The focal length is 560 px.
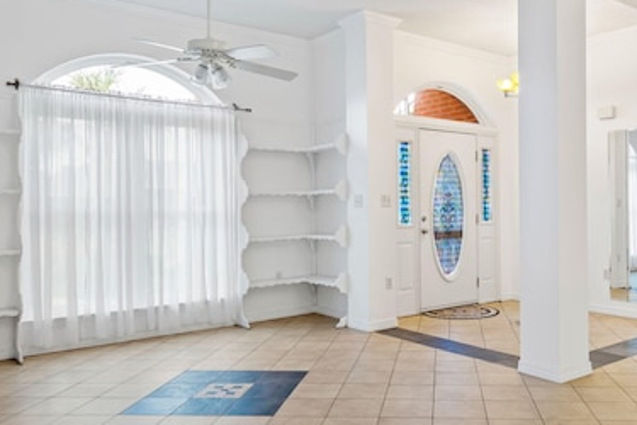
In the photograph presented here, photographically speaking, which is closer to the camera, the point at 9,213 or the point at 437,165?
the point at 9,213

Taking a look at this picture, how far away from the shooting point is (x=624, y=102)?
5.63 m

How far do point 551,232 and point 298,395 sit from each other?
200 centimetres

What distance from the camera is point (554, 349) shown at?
143 inches

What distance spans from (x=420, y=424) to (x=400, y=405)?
0.32 metres

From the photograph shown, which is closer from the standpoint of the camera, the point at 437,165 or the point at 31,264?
the point at 31,264

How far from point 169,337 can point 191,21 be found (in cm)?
309

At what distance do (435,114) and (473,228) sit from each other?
1.46m

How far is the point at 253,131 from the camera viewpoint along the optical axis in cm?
612

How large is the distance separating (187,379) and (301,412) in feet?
3.73

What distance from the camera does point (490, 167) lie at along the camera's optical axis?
692 centimetres

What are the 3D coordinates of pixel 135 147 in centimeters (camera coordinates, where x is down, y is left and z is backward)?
(-61, 166, -543)

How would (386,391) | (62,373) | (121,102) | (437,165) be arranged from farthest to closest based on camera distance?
(437,165)
(121,102)
(62,373)
(386,391)

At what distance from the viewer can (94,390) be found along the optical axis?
13.3 ft

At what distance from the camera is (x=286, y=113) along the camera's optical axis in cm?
633

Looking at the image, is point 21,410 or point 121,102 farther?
point 121,102

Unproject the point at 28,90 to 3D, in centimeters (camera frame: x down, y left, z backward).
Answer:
(-100, 234, -495)

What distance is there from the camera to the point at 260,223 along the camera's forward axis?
6218 mm

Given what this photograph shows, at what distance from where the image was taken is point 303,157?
6.49 metres

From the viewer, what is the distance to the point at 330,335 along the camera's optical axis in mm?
5375

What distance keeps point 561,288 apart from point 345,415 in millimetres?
1639

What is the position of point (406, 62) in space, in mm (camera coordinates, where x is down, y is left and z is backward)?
(-1688, -999, -6186)

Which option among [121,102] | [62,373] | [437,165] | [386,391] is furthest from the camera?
[437,165]
